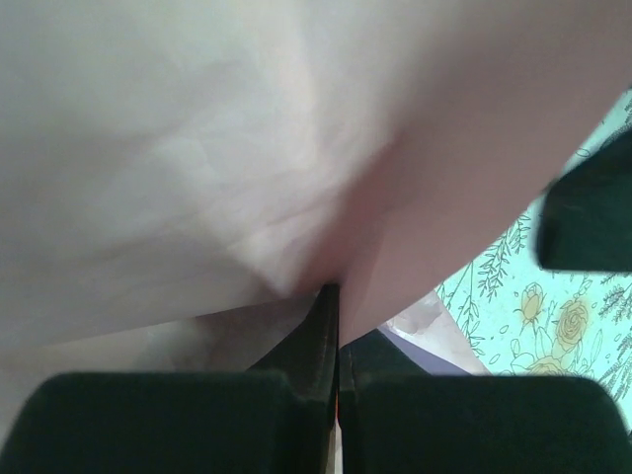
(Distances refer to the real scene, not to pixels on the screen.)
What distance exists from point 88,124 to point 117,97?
11mm

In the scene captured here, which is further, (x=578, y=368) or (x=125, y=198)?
(x=578, y=368)

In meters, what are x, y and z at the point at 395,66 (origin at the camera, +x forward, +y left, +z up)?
(0.158, -0.030, 0.064)

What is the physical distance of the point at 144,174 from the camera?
0.418 ft

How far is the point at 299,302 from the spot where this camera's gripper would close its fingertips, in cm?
1.6

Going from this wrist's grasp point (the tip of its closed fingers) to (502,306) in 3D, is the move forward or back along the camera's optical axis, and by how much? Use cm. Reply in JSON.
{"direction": "forward", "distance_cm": 5.2}

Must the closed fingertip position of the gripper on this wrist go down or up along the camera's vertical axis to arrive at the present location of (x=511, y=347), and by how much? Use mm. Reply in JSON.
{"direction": "down", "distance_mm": 36}

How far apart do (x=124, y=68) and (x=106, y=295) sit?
65mm

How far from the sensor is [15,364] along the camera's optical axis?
0.126 metres

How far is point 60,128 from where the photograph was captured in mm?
117

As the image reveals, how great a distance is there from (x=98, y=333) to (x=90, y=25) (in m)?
0.087

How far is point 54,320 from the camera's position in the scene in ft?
0.419

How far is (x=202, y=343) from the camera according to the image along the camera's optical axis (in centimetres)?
14.5

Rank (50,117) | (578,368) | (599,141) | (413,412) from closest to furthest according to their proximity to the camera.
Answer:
1. (413,412)
2. (50,117)
3. (599,141)
4. (578,368)

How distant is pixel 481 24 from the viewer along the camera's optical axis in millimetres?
162

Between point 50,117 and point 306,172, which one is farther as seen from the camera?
point 306,172

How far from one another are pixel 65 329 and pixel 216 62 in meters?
0.090

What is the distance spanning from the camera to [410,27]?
0.516ft

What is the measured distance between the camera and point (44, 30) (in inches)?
4.39

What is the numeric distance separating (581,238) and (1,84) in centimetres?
13.1

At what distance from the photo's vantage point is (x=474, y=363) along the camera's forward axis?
193mm

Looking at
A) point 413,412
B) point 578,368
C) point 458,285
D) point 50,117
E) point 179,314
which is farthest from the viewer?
point 578,368

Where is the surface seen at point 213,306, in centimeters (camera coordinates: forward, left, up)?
(14.3, 3.4, -2.3)

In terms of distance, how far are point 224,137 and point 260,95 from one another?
18 millimetres

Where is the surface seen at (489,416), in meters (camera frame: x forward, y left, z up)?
(0.031, -0.013, -0.014)

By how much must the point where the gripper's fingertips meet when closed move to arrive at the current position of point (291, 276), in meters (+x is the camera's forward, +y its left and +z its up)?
(0.002, 0.017, 0.007)
